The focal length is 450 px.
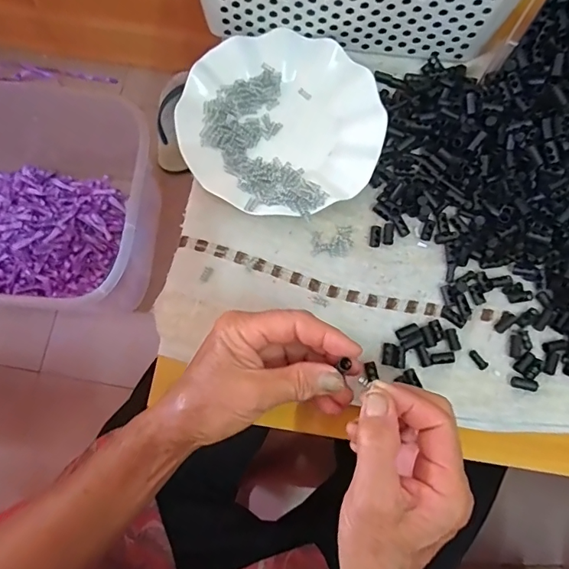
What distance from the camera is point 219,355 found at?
0.294 m

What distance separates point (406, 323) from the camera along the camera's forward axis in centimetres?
38.3

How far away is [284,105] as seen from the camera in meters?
0.428

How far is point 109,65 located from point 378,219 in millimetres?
852

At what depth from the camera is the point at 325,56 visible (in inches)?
16.94

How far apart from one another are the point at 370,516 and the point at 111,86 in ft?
3.206

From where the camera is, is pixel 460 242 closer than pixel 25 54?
Yes

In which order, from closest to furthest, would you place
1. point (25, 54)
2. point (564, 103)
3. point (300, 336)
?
point (300, 336) → point (564, 103) → point (25, 54)

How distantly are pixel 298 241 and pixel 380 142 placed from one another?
0.115 metres

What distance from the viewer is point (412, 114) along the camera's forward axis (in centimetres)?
41.6

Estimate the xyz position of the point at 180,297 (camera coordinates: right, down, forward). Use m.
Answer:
(-0.089, 0.011, 0.384)

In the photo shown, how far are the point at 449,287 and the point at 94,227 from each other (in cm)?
71.2

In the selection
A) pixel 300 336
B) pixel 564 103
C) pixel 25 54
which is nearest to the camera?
pixel 300 336

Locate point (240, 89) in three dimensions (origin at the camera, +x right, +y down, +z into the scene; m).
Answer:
(-0.041, -0.183, 0.420)

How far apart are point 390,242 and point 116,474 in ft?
0.914

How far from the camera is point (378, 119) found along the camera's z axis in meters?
0.409

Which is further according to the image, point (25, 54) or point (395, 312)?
point (25, 54)

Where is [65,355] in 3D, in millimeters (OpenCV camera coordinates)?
(-435, 140, 890)

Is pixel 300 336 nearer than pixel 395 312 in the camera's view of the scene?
Yes

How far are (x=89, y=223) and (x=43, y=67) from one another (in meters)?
0.387

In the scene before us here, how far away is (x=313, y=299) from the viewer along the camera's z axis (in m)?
0.389

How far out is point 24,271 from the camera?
824 mm

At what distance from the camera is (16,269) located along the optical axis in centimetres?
82.2
